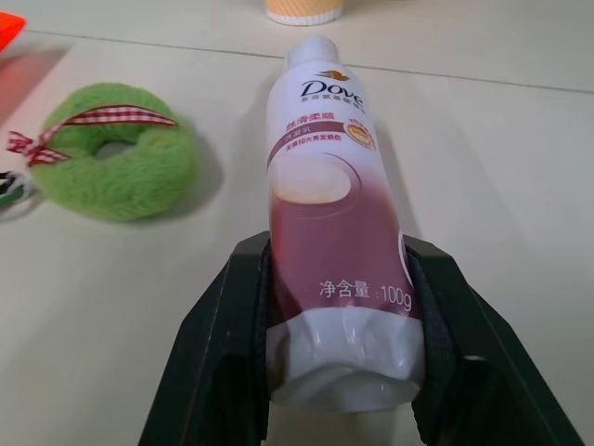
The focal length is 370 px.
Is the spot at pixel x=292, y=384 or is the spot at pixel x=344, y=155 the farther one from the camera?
Between the spot at pixel x=344, y=155 and the spot at pixel x=292, y=384, the one that lies farther from the camera is the spot at pixel x=344, y=155.
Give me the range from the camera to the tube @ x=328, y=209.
The range from the camera to the tube @ x=328, y=209 is 7.9 cm.
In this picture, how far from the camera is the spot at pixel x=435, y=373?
Measured from the camera, the spot at pixel x=435, y=373 is 6.3 cm away.
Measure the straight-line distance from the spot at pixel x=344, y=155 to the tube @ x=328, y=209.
The tube @ x=328, y=209 lies at a distance from the spot at pixel x=344, y=155 of about 2.3 cm.
